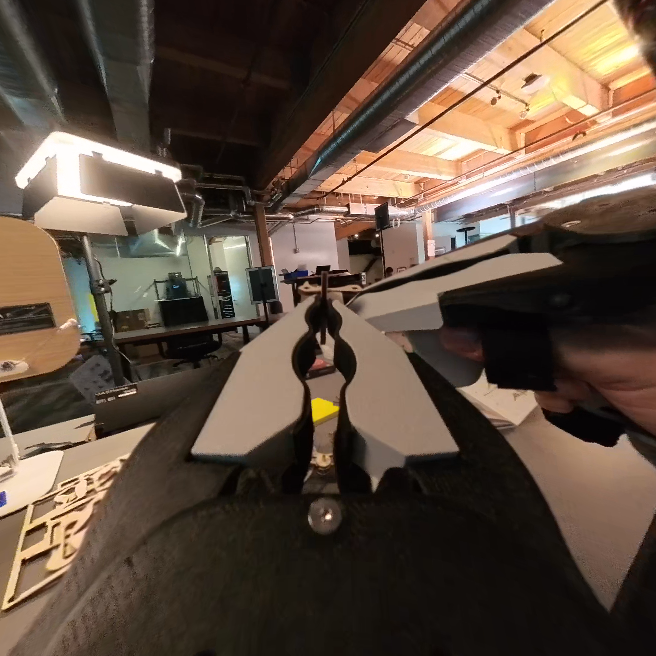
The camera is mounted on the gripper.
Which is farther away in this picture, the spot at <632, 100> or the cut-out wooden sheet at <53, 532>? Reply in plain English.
Of the spot at <632, 100> and the cut-out wooden sheet at <53, 532>, the one sitting further away is the spot at <632, 100>.
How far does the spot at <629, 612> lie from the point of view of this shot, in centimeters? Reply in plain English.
Looking through the camera, the spot at <629, 612> is about 16.6 centimeters away.
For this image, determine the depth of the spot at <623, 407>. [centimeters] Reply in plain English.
The spot at <623, 407> lies at roughly 10.6 centimeters from the camera.
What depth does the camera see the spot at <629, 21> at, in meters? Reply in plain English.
Looking through the camera, the spot at <629, 21> is about 0.162 meters away.
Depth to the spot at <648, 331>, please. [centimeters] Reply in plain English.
Relative to the camera, the spot at <648, 331> sits at a depth of 9.7 centimeters.
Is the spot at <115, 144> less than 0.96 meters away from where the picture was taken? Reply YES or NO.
YES.
